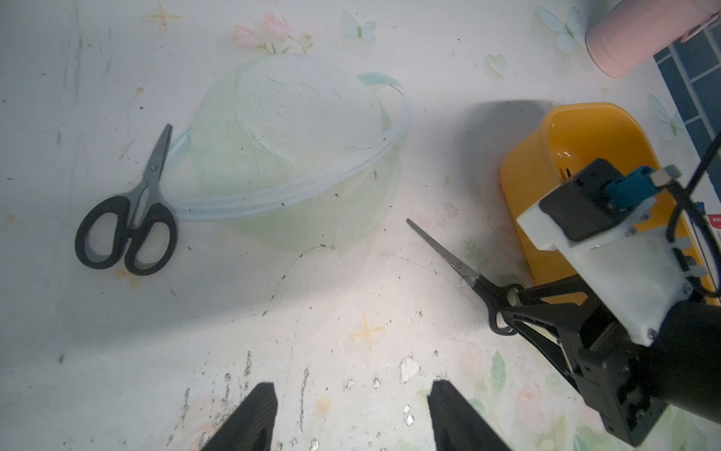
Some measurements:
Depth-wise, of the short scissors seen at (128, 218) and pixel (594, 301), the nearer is pixel (594, 301).
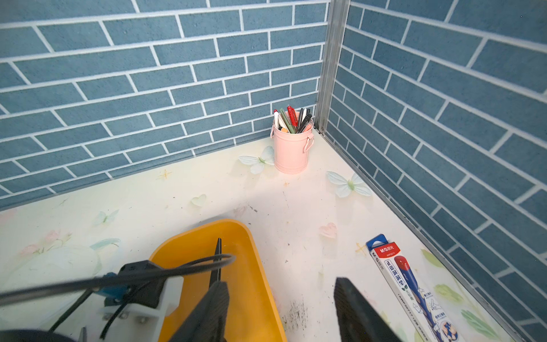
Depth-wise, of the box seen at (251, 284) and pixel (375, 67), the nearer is the box seen at (251, 284).
